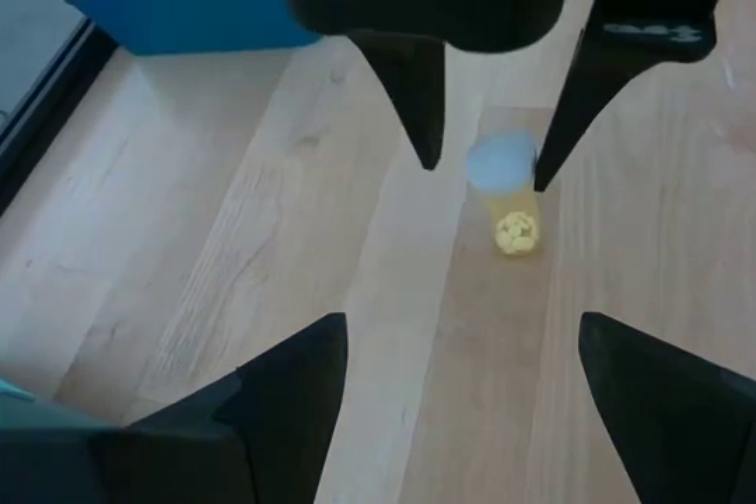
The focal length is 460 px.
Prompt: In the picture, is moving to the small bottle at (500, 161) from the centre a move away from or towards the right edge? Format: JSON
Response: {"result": "towards"}

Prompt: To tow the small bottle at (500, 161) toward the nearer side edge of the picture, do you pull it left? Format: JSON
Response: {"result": "no"}

